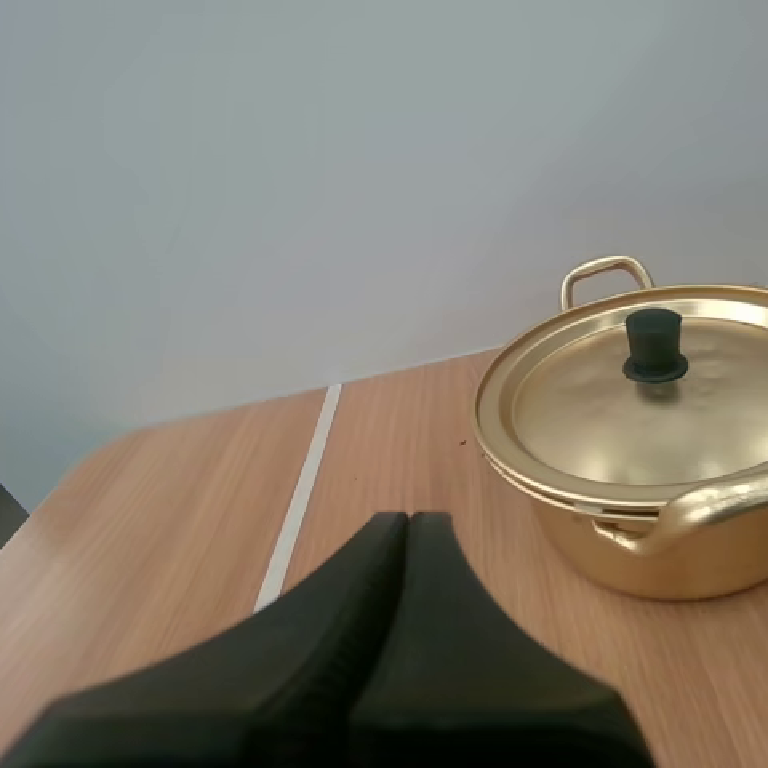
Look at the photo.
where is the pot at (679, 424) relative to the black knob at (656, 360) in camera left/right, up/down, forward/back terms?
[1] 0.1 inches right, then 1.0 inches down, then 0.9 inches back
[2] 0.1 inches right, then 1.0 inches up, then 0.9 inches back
[1]
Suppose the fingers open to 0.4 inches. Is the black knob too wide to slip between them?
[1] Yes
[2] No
[1]
